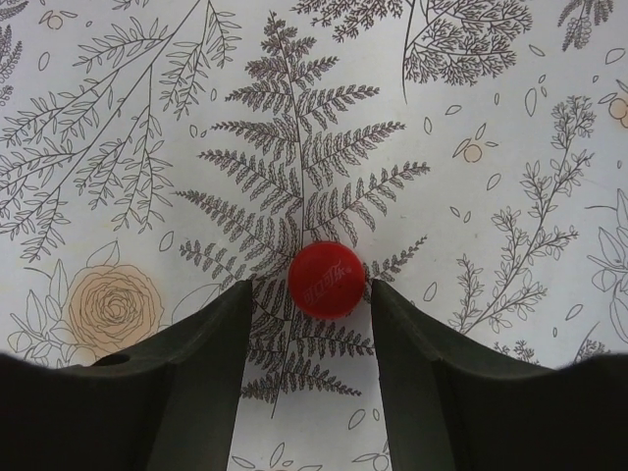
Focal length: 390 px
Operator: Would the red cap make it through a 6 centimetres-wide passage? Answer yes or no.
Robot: Yes.
